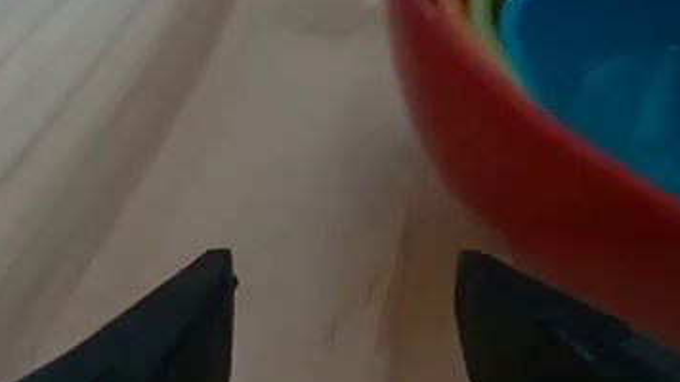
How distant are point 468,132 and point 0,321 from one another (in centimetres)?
16.4

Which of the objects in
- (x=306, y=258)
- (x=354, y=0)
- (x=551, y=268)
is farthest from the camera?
(x=354, y=0)

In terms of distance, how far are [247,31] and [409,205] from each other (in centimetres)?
13.6

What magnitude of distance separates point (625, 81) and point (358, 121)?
4.60 inches

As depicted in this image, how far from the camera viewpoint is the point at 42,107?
268mm

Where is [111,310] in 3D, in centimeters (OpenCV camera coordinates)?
(-8.0, 4.2, 21.2)

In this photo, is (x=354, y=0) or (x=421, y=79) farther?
(x=354, y=0)

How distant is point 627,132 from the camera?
0.265 metres

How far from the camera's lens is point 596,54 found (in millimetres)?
269

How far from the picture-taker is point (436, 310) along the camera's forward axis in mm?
233

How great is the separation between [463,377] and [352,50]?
182mm

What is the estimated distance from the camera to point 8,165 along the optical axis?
0.801ft

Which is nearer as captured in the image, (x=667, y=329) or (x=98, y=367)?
(x=98, y=367)

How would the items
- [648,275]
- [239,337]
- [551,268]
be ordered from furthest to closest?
[239,337], [551,268], [648,275]

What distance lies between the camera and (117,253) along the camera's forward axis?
0.744 ft

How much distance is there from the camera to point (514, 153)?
167mm

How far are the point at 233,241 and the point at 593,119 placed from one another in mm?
157

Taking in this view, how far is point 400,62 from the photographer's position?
0.640ft

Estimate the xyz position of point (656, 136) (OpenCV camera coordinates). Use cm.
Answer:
(13.1, -2.3, 26.4)

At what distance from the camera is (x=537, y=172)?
16.4 cm

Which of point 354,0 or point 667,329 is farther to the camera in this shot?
point 354,0

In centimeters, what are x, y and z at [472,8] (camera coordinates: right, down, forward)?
(4.7, -6.6, 22.4)
